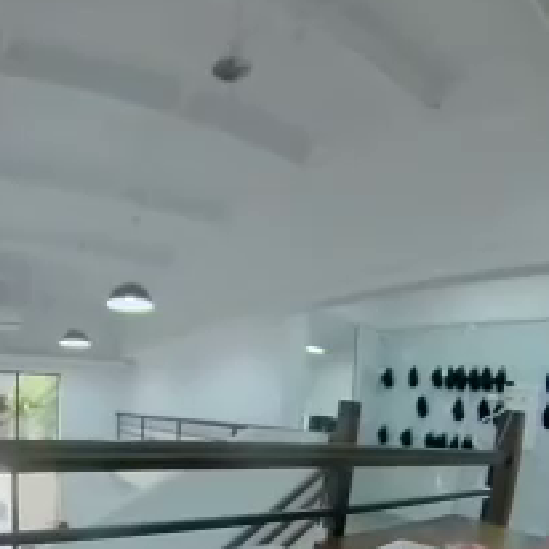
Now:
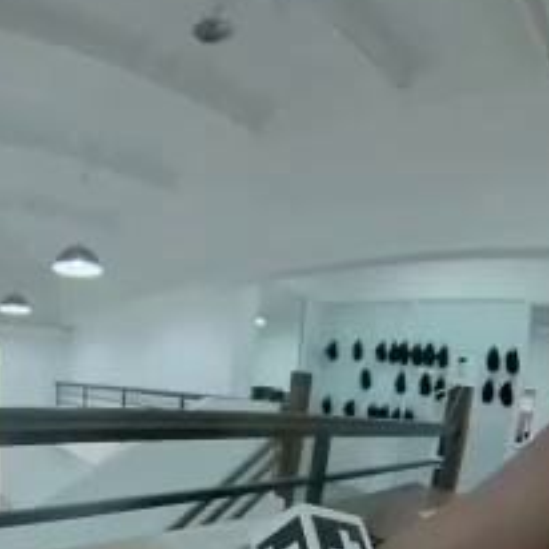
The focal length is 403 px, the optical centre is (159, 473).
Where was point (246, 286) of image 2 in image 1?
[293, 316]
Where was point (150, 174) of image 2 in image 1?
[197, 210]
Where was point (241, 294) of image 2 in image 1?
[289, 324]
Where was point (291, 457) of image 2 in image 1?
[341, 485]
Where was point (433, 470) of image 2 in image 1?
[482, 500]
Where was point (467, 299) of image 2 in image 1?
[523, 320]
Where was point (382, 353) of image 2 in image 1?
[438, 379]
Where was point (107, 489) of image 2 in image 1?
[151, 513]
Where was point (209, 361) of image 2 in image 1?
[261, 391]
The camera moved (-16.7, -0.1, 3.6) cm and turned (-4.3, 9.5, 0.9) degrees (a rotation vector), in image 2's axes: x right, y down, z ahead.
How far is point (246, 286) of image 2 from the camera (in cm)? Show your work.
Same point in image 1: (293, 316)
Lens distortion: too large to triangulate
Depth by eye ≈ 376.4 cm
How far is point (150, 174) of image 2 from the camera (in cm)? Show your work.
Same point in image 1: (197, 210)
Lens distortion: too large to triangulate
Depth by eye ≈ 355.8 cm
